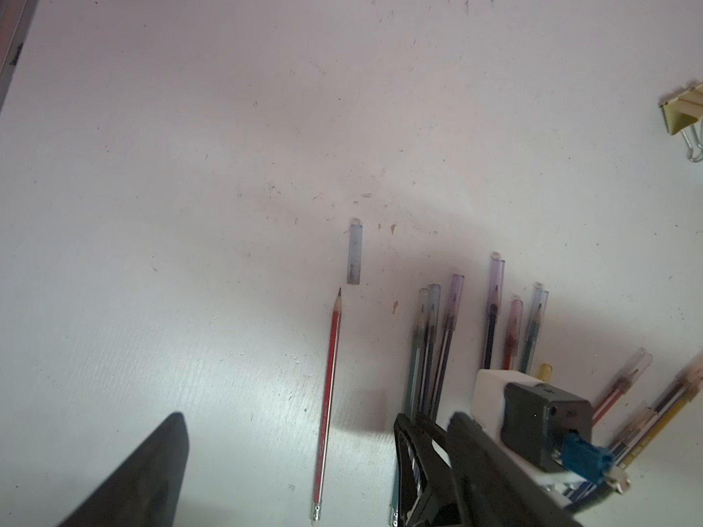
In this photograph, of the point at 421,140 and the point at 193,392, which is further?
the point at 421,140

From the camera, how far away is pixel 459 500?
0.310 feet

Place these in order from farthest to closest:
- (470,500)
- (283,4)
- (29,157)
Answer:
1. (283,4)
2. (29,157)
3. (470,500)

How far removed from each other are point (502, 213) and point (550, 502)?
0.930 ft

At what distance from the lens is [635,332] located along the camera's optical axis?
373 millimetres

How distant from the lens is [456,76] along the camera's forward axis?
0.300 metres

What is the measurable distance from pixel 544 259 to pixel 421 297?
5.08 inches

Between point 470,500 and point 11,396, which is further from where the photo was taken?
point 11,396

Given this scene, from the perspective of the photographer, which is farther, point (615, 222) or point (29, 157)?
point (615, 222)

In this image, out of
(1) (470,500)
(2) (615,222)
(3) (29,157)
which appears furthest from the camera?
(2) (615,222)

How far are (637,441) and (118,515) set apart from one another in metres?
0.467

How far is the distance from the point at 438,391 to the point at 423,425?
3.4 centimetres

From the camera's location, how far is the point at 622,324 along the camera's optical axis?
36.8 centimetres

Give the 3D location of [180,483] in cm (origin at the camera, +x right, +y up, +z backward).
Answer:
(-4.8, -5.7, -9.0)

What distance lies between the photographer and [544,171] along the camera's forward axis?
0.331 meters

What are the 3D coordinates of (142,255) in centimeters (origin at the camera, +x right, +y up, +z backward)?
(-16.0, 0.6, -23.9)

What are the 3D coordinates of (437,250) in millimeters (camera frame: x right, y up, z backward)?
(75, 11, -306)

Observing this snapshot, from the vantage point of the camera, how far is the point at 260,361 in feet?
0.886

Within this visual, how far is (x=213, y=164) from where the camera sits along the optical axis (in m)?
0.248

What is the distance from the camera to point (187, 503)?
0.862ft

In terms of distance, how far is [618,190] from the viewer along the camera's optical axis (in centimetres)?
35.6

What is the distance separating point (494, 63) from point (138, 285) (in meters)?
0.353

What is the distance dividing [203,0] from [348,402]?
12.82 inches
